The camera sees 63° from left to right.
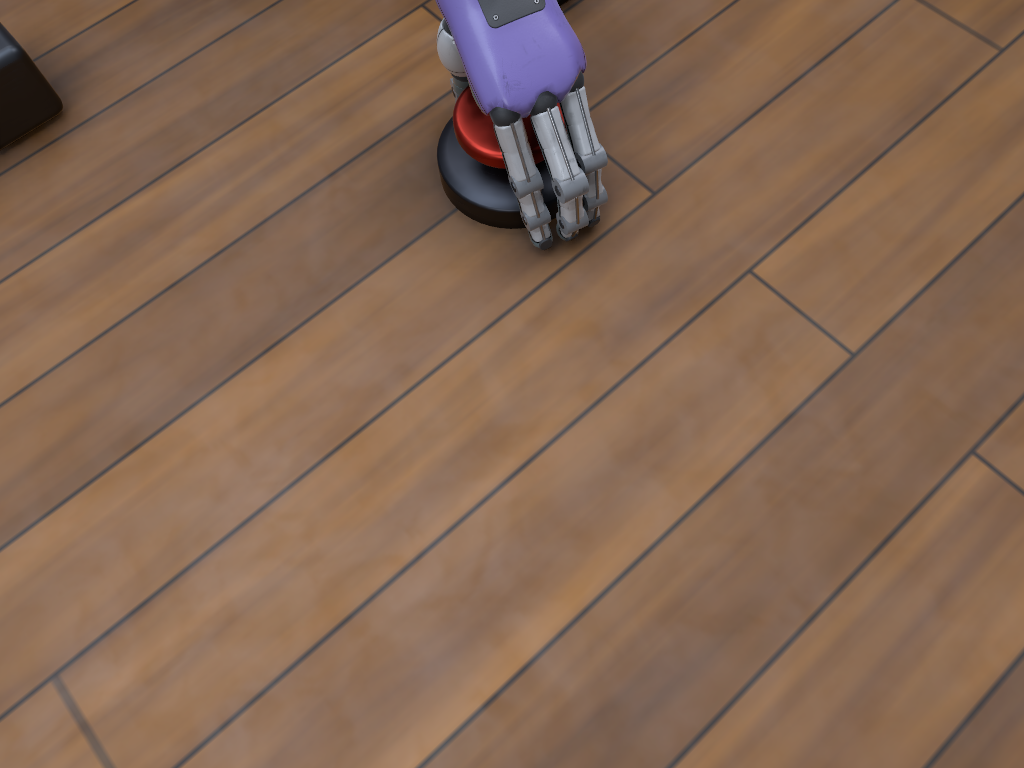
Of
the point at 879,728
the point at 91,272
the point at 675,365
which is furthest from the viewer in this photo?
the point at 91,272

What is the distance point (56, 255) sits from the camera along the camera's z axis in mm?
540

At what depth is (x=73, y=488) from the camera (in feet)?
1.548

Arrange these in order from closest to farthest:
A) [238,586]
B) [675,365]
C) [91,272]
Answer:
[238,586] < [675,365] < [91,272]

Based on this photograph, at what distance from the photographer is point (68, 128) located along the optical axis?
0.585 m

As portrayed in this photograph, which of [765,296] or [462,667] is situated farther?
[765,296]

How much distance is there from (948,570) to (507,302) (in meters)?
0.282

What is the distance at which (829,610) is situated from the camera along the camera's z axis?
424 mm

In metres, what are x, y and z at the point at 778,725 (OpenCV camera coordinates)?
(0.129, 0.165, 0.403)

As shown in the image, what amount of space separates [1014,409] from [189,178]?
53.0 centimetres

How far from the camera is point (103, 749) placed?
41.3 centimetres

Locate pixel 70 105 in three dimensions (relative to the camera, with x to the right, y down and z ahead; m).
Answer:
(-0.315, -0.199, 0.594)

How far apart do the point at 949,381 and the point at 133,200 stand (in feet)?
1.716

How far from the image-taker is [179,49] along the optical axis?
0.612m

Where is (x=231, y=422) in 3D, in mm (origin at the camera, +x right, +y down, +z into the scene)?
(-163, 22, 484)

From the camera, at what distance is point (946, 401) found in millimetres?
468

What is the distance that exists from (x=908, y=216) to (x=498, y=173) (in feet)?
0.848

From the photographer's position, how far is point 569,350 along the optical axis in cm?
49.3

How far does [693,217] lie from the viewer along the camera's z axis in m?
0.528

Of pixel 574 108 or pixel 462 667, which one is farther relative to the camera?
pixel 574 108

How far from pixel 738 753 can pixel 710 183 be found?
1.109ft

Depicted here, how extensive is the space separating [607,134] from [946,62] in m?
0.241
